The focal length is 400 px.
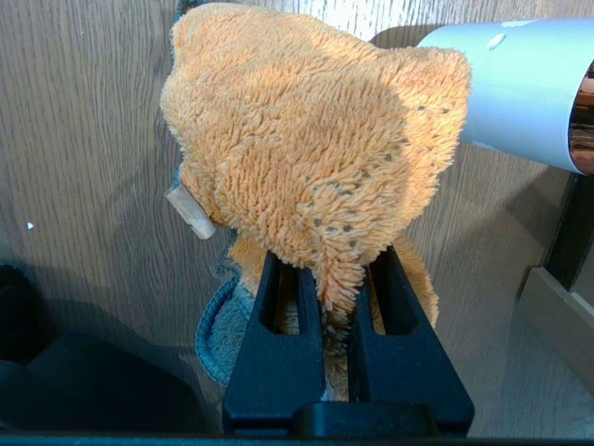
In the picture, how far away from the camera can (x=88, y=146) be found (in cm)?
40.5

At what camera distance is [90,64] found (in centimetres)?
37.5

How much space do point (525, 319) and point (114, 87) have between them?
1.624 ft

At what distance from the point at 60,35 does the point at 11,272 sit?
255 millimetres

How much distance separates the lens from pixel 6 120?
398 millimetres

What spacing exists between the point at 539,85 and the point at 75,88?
0.39m

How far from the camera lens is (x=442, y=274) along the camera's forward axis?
16.71 inches

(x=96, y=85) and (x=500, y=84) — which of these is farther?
(x=96, y=85)

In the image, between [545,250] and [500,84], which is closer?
[500,84]

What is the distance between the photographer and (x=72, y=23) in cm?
36.1

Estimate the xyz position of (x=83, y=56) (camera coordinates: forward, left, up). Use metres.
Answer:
(0.372, 0.201, 0.157)

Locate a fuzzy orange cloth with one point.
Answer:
(315, 143)

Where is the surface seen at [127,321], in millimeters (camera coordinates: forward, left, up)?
(487, 208, -122)

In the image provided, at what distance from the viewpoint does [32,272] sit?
46.7 cm

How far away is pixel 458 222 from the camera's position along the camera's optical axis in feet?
1.31

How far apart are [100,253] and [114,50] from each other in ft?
0.72

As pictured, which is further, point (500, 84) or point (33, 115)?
point (33, 115)

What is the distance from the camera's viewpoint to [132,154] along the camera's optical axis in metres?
0.41
